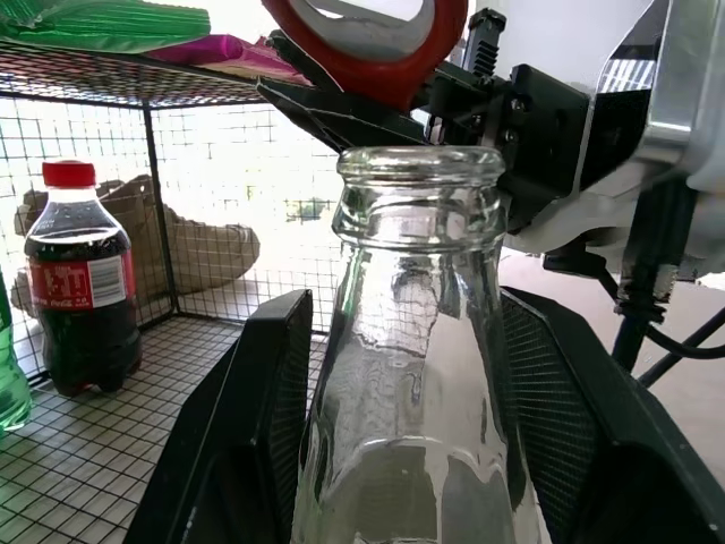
the small plastic cola bottle located at (79, 285) z-depth: 28.6 cm.
camera-to-spot at (176, 357) distance: 36.5 cm.
the small plastic cola bottle located at (79, 285) / the spot at (176, 357) distance: 10.4 cm.
further back: the spot at (402, 271) or the spot at (179, 336): The spot at (179, 336).
nearer the camera, the spot at (406, 81) or the spot at (109, 481): The spot at (406, 81).
dist the spot at (109, 481) to the spot at (402, 271): 23.7 cm.
nearer to lens (the spot at (173, 26) / the spot at (111, 501)): The spot at (173, 26).
